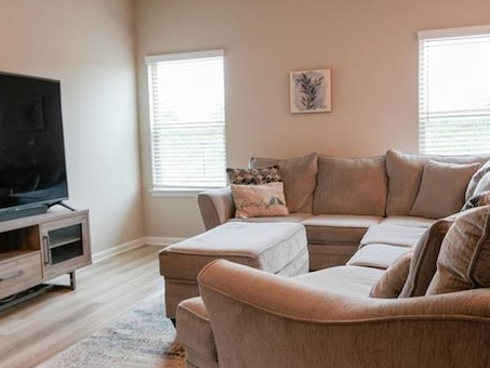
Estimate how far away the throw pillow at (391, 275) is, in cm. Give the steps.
Edge pixels: (412, 253), (378, 298)
Real size: about 16.2 cm
Apparent size = sqrt((412 - 378)^2 + (298 - 253)^2) = 56 px
Focal length: about 480 px
Distance = focal length * real size / apparent size = 480 * 16.2 / 56 = 138.9 cm
